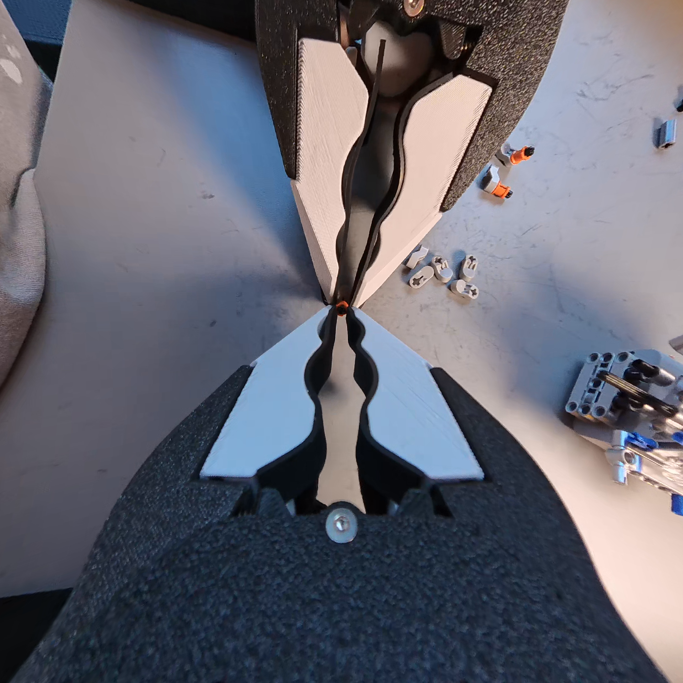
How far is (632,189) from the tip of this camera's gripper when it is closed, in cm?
21.2

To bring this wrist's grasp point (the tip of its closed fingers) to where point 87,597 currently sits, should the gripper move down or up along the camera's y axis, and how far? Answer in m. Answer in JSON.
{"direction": "down", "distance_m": 0.056}

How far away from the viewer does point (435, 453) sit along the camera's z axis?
69 millimetres

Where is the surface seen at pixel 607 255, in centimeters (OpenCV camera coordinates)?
(17.0, -5.5, 18.3)

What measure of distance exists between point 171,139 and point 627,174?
0.285 metres

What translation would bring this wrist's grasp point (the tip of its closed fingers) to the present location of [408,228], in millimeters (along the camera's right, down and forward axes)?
(29, -35, -28)

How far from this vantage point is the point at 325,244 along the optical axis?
5.13 inches

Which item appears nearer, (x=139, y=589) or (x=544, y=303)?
(x=139, y=589)

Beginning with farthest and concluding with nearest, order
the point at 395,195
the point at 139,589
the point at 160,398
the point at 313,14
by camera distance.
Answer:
the point at 160,398, the point at 395,195, the point at 313,14, the point at 139,589

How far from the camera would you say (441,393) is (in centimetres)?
8.6

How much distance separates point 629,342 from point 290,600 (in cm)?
23.6

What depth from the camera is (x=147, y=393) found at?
0.152m

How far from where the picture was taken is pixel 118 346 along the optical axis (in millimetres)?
152

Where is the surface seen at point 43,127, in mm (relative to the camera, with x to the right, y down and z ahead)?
(-172, -123, 165)

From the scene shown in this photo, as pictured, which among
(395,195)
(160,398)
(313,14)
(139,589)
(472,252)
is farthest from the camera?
(472,252)

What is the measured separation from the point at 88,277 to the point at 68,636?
0.541 feet

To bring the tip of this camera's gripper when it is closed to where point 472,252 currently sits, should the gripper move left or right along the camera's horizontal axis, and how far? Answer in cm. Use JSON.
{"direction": "right", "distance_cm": 8.0}

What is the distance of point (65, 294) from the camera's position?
0.496 ft

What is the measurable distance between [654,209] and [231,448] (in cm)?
28.4

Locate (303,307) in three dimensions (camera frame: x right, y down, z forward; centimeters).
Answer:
(-2.2, -1.9, 16.3)

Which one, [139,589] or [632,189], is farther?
[632,189]

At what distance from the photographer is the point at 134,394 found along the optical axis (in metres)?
0.151

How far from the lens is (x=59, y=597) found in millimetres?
136

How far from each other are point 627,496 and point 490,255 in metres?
0.167

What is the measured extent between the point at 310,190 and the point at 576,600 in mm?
135

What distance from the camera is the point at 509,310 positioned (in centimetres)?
17.4

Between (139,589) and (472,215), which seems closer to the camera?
(139,589)
